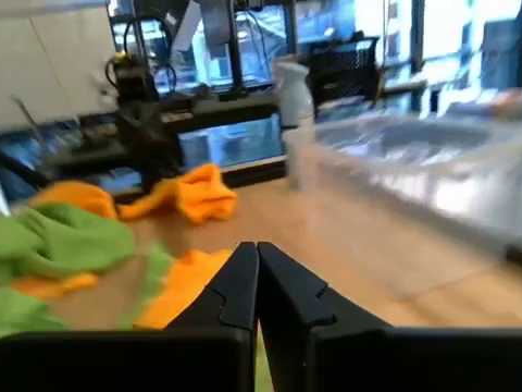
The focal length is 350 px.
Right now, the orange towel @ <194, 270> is 277 millimetres from the gripper tips.
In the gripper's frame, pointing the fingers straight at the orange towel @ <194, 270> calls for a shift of 45 millimetres to the left and 150 millimetres down.
